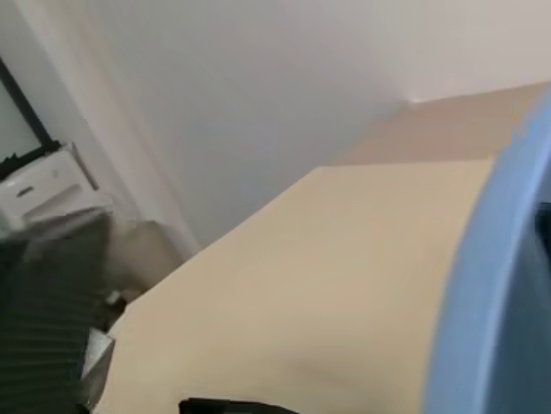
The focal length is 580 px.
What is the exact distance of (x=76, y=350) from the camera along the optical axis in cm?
8.2

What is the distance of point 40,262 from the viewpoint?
74 mm

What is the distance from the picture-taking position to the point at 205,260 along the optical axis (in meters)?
0.709

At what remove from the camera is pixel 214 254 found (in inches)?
27.97

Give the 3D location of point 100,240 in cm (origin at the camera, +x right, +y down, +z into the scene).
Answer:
(-2.8, 0.5, 9.3)

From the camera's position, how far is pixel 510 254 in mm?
83

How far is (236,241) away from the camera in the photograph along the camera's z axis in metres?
0.716

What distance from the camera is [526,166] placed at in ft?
0.291

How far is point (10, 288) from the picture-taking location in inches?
2.68

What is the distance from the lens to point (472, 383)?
2.99 inches
